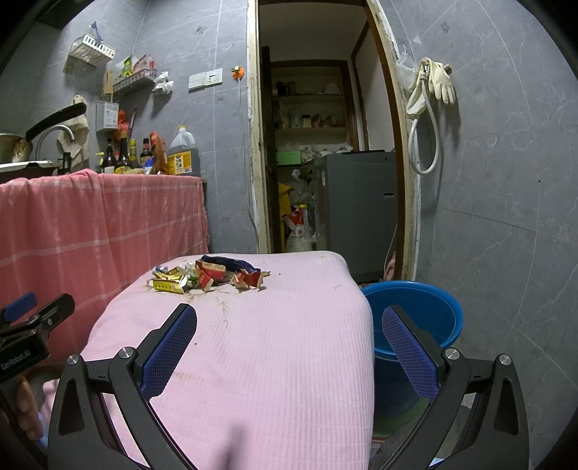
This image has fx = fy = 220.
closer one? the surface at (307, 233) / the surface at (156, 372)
The surface at (156, 372)

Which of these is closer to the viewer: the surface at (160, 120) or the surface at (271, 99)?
The surface at (160, 120)

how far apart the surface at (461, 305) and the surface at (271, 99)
202.1 centimeters

